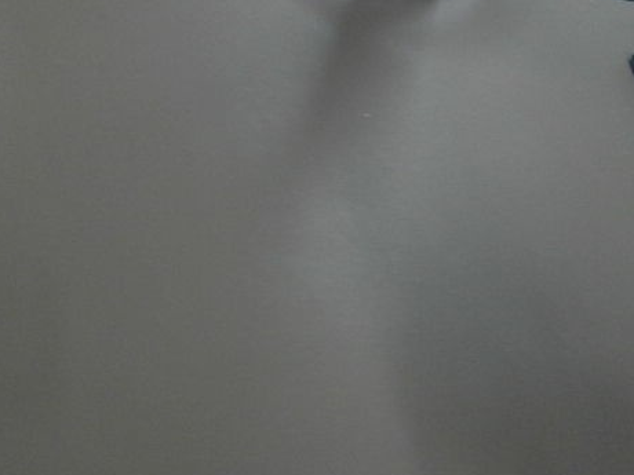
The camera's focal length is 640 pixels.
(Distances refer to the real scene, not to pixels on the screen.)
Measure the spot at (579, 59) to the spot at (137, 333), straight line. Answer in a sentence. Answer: From the spot at (579, 59) to the spot at (137, 333) it is 44.2cm.
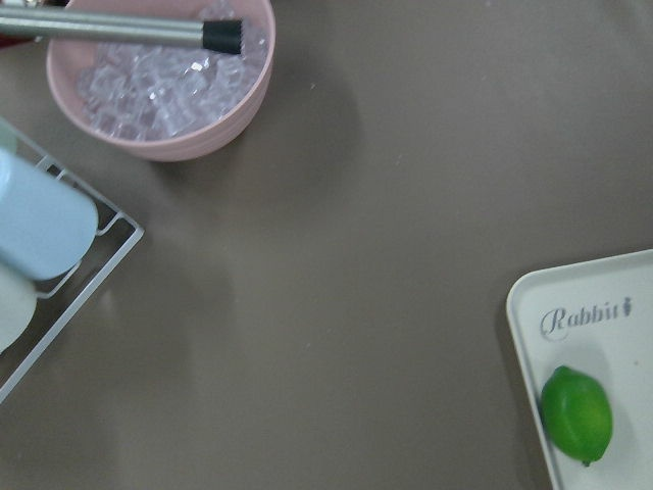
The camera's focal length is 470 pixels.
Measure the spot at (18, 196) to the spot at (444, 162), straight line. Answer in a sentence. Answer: From the spot at (18, 196) to the spot at (444, 162) it is 36.5cm.
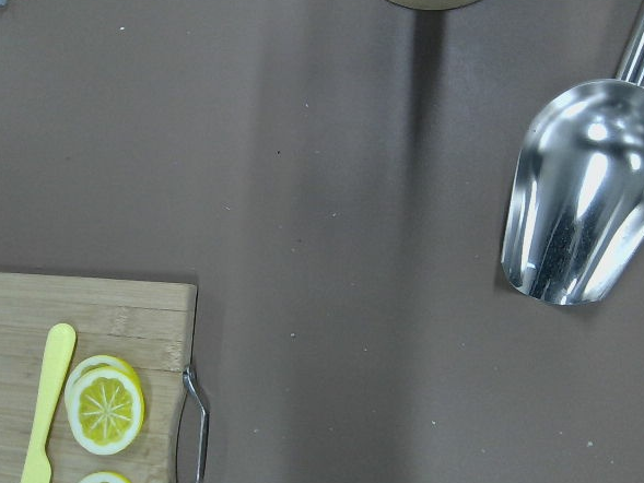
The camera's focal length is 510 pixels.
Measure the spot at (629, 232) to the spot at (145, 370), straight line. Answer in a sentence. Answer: From the spot at (629, 232) to the spot at (145, 370) it is 34.9cm.
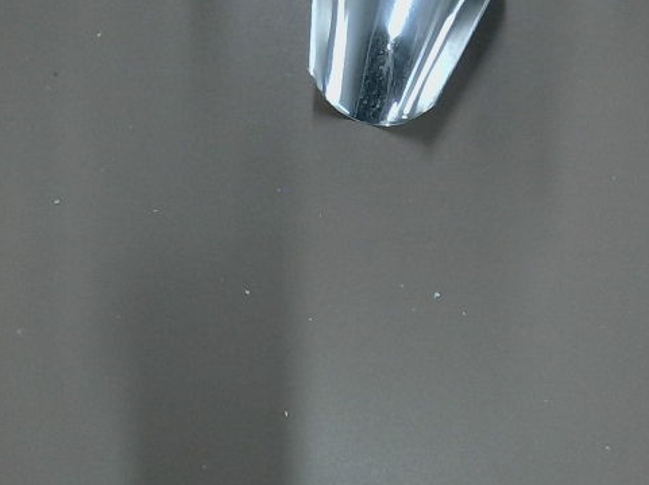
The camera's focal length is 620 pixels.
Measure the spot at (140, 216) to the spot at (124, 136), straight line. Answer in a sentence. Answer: From the spot at (140, 216) to the spot at (124, 136) it is 4.5cm.
